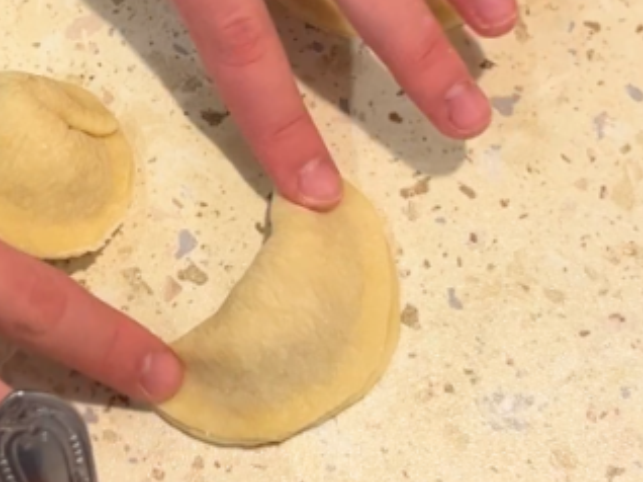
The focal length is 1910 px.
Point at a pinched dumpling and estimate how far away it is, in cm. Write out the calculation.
Location: (294, 329)
Edge pixels: (207, 436), (381, 219)
Apparent size = √((381 − 207)² + (436 − 219)²) = 278 px
Real size ≈ 6.2 cm
Depth = focal length × real size / apparent size = 1910 × 6.2 / 278 = 42.6 cm
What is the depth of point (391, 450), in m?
0.430
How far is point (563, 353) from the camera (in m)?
0.438
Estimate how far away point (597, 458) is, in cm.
43.2
